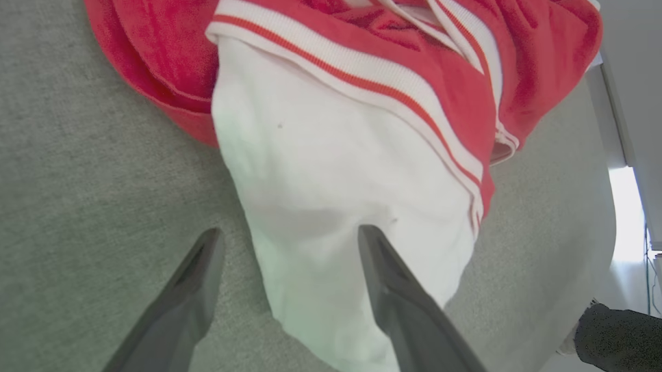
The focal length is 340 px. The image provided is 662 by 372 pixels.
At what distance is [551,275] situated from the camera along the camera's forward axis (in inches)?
12.44

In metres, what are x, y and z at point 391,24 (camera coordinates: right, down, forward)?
(0.026, -0.069, 0.145)

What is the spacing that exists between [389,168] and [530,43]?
4.98 inches

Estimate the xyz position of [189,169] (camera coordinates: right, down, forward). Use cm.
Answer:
(-6.0, -0.7, 13.9)

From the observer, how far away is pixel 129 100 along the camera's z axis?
129 mm

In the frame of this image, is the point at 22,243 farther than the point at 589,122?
No

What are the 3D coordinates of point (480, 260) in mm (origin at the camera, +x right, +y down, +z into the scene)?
(105, 52, 251)

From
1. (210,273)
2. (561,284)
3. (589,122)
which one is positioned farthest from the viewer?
(589,122)

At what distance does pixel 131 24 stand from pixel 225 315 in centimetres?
12.3

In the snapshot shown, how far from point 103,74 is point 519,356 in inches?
13.26

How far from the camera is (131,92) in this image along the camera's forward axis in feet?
0.425

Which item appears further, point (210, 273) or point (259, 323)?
point (259, 323)

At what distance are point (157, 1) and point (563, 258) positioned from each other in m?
0.378

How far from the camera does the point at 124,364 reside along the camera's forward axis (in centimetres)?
5.7

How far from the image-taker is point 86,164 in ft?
0.387

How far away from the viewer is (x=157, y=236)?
0.129m

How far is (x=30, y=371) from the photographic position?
0.103m

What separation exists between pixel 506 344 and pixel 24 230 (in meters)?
0.307

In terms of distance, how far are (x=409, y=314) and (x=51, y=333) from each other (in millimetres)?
121

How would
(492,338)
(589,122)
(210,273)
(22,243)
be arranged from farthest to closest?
(589,122) > (492,338) > (22,243) > (210,273)

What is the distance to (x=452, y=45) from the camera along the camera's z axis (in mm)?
148

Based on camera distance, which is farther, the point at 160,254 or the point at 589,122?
the point at 589,122

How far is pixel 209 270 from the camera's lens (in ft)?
0.270
